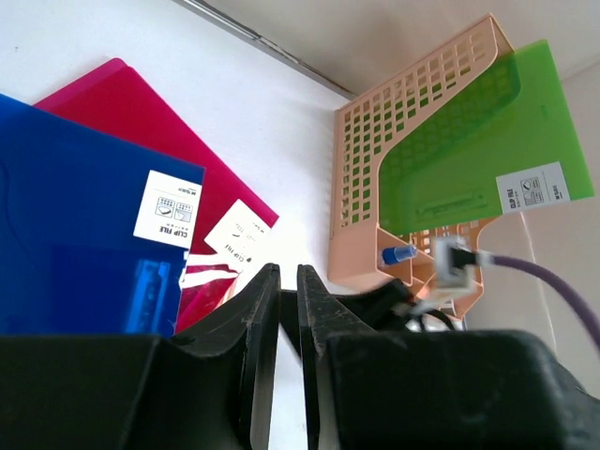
Should a centred tool travel towards or away from the left side of the frame to grab the red notebook at (111, 100)?
towards
Which way, leftward or rightward in the camera's view, must the red notebook at (111, 100) be slid to knock into the green folder at (499, 152)?
rightward
Hit the white label at (167, 213) from its right side, as seen in the image: would it move toward the picture's middle?
no
